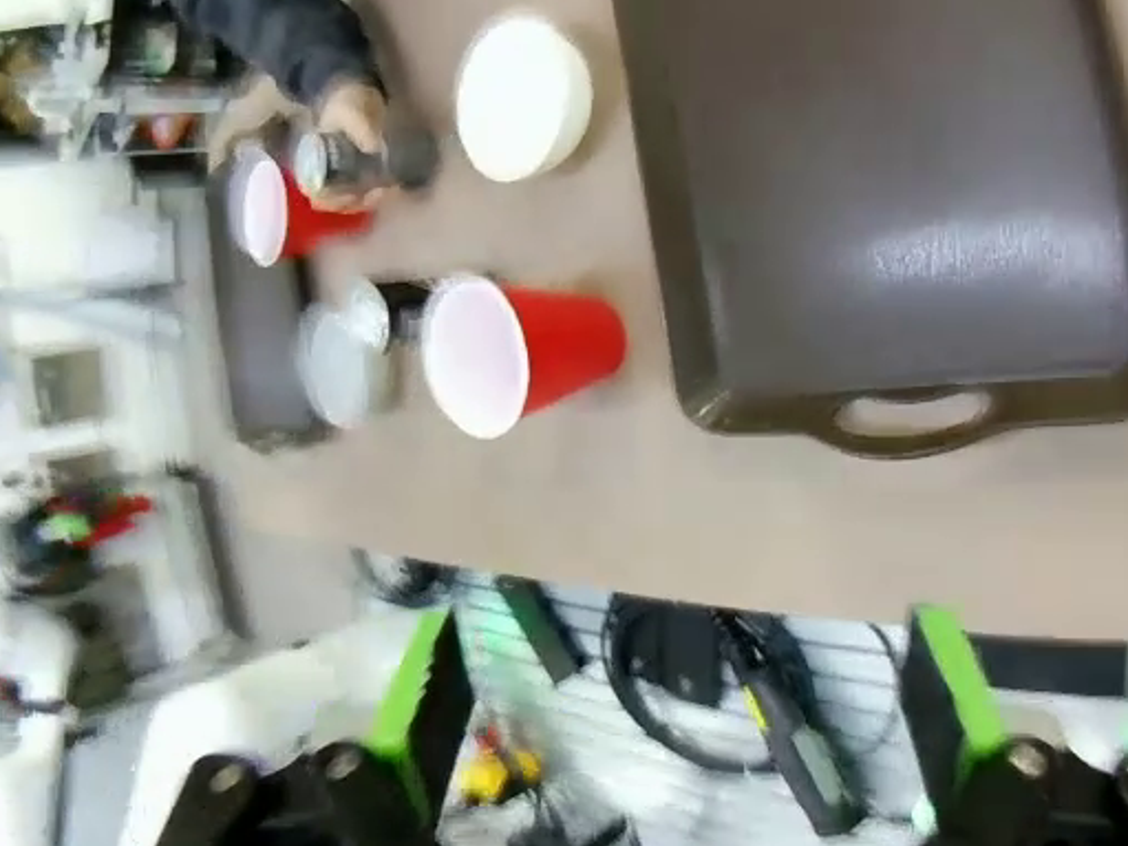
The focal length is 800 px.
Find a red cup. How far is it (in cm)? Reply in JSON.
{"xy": [491, 358], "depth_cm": 51.5}
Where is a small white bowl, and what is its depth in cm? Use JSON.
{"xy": [524, 78], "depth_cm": 50.1}
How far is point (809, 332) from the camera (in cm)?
45.2
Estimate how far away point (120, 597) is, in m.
3.375
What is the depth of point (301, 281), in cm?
79.7
